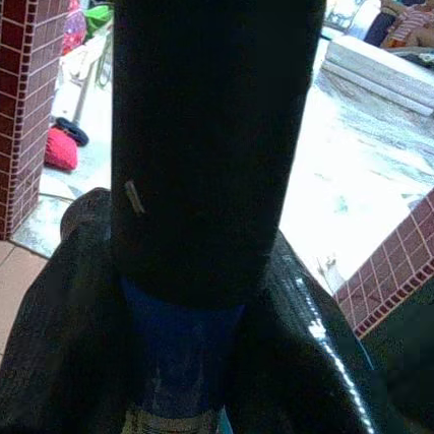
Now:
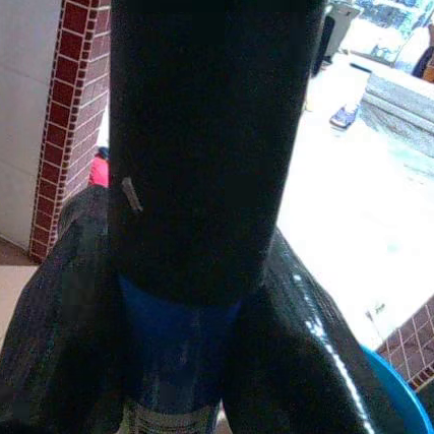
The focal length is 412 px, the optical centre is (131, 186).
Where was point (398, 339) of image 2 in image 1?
[346, 292]
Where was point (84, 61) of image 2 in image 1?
[30, 25]
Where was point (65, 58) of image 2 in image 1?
[10, 22]
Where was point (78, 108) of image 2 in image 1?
[27, 75]
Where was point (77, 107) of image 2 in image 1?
[26, 74]
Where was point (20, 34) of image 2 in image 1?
out of view
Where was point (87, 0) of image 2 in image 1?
out of view
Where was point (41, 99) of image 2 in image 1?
out of view
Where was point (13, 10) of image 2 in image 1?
out of view
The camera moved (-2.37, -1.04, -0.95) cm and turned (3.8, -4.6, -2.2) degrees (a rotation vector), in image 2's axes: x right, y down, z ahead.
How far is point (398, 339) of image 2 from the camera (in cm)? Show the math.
Match in image 1: (346, 292)
Lens distortion: small
Without the rotation = (346, 292) rotated by (-3.8, 4.6, 2.2) degrees = (390, 337)
Shift in x = 390 - 398 = -8 px, too small to triangulate
Depth ~ 98.8 cm
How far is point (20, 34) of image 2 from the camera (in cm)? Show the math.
Match in image 1: out of view, so can't triangulate
Depth ~ 84.0 cm
